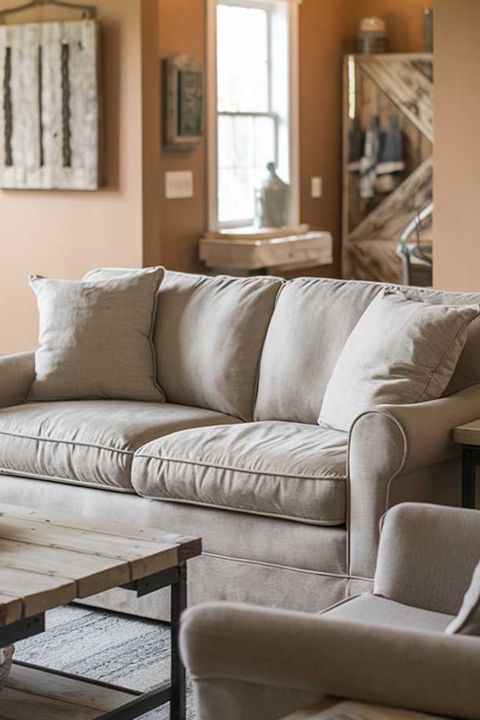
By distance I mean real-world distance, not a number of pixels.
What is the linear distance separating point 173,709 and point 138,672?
32cm

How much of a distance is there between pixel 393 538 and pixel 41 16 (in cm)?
461

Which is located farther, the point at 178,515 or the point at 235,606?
the point at 178,515

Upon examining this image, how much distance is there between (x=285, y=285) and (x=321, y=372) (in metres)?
0.40

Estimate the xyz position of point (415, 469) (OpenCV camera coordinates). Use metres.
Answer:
(0.44, 0.27, 3.47)

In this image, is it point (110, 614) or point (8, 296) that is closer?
point (110, 614)

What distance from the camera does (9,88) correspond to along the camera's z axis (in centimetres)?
673

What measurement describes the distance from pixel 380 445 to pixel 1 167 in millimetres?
3955

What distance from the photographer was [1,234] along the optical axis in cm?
696

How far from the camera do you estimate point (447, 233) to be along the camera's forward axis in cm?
572

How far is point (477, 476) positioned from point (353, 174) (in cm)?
516

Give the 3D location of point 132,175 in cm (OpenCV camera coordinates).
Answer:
(-51, -88, 647)

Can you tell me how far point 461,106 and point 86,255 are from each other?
6.72 feet

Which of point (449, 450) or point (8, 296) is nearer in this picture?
point (449, 450)

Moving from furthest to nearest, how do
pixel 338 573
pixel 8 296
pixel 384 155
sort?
pixel 384 155
pixel 8 296
pixel 338 573

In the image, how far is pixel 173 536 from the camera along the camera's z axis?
10.7 feet

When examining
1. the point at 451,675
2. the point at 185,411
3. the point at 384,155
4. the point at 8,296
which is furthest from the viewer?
the point at 384,155

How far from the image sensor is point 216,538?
375 centimetres

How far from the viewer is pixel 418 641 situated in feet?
6.77

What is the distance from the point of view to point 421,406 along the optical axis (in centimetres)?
352

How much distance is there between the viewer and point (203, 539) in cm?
380

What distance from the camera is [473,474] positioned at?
3.55 m

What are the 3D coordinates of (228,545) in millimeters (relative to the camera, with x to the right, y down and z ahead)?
(-30, 498, 3720)
